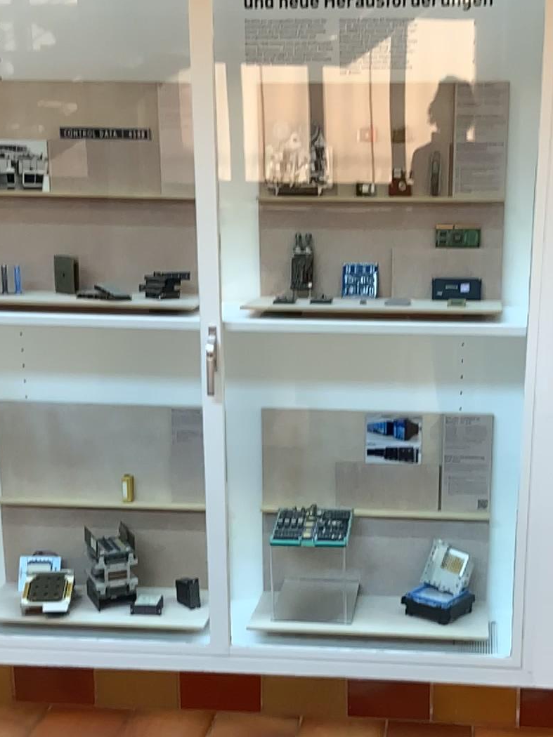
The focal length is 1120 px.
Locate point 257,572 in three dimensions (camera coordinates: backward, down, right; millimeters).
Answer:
(-3451, 631, -59)

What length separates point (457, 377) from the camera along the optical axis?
11.0 feet

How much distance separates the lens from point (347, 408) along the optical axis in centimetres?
339

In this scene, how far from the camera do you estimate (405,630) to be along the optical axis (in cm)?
329

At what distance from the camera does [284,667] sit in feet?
10.4

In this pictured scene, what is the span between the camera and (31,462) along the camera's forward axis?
11.7 feet

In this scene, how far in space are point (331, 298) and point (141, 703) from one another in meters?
1.30

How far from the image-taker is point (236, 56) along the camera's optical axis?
3.27 m

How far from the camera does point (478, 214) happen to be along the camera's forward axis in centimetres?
318

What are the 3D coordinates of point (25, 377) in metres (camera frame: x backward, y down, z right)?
(-3.54, 0.03, -0.77)

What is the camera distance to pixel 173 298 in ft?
10.6

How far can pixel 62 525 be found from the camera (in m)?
3.60

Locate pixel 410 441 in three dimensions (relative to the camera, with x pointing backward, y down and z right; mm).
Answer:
(-3374, 219, 405)

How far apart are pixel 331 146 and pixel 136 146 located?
1.85 ft
